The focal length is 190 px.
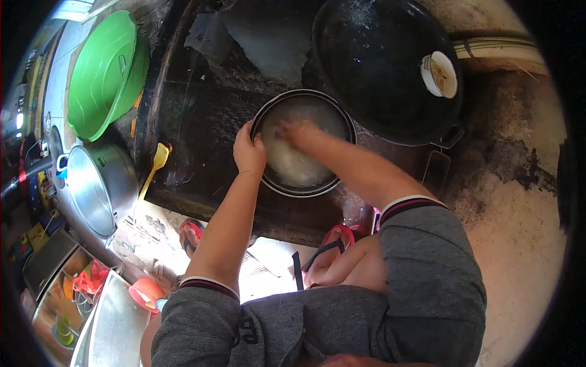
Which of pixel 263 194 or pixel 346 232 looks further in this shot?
pixel 263 194

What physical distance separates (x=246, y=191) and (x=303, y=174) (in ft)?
0.573

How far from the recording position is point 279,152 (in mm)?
474

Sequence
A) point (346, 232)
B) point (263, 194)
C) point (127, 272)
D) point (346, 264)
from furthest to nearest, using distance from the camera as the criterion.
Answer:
1. point (127, 272)
2. point (263, 194)
3. point (346, 232)
4. point (346, 264)

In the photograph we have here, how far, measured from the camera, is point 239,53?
424 mm

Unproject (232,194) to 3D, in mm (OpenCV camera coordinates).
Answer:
(-92, 13, 321)

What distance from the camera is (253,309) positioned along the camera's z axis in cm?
19.8

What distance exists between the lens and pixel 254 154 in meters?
0.360

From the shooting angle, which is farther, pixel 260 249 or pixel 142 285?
pixel 142 285

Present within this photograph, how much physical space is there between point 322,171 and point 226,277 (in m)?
0.319

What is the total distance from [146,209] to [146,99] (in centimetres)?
37.2

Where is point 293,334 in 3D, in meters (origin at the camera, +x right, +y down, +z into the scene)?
(0.008, 0.150, 0.148)

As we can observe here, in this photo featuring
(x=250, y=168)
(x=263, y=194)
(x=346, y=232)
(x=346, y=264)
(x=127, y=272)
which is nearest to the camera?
(x=346, y=264)

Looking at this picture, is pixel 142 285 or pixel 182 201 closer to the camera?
pixel 182 201

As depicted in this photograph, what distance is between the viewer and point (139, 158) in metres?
0.472

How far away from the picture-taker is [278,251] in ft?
1.815

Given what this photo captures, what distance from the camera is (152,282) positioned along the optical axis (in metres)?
0.682

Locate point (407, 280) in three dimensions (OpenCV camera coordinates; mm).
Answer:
(115, 87, 133)

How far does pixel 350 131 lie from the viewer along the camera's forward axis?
1.242ft

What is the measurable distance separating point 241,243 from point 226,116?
36.8cm

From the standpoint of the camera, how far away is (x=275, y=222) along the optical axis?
0.596 m

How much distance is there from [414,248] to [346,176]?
0.179 m

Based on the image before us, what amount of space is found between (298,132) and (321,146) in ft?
0.273
